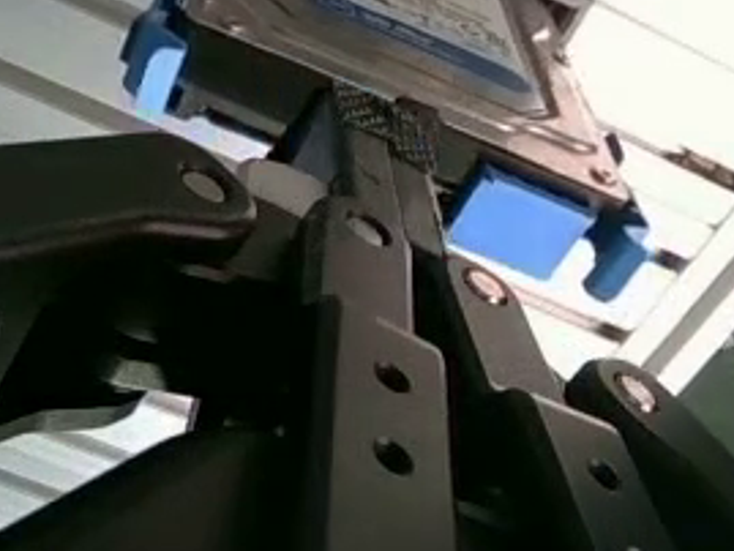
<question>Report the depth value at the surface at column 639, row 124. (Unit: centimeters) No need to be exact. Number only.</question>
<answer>40</answer>
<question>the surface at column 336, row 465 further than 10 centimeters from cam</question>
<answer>nope</answer>
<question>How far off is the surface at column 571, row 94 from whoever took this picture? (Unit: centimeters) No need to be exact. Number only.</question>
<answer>27</answer>
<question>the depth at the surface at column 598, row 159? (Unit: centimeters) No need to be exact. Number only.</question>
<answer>24</answer>
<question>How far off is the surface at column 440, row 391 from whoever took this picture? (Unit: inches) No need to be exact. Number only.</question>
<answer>4</answer>
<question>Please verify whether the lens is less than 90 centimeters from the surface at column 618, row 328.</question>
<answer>yep</answer>
